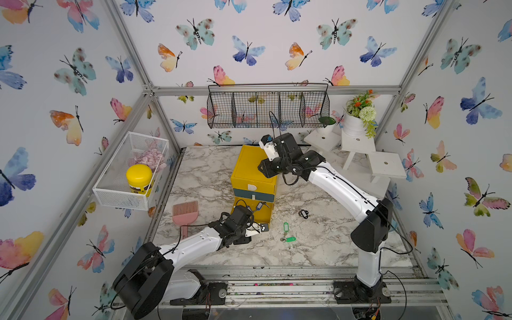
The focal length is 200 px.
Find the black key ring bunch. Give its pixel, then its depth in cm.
(303, 213), 96.3 cm
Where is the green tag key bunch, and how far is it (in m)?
(286, 225), 0.928 m
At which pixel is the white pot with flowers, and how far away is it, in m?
(360, 119), 0.863 m
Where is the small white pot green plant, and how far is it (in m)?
(327, 123), 1.057 m
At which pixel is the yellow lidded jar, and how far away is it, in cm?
(139, 176), 64.6 cm
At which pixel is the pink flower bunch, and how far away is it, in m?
(152, 158), 0.701 m
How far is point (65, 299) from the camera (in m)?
0.563
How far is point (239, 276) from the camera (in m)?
0.817
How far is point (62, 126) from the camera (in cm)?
58.1
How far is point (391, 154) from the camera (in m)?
0.991
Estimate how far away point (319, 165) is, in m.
0.568
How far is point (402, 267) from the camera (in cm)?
82.8
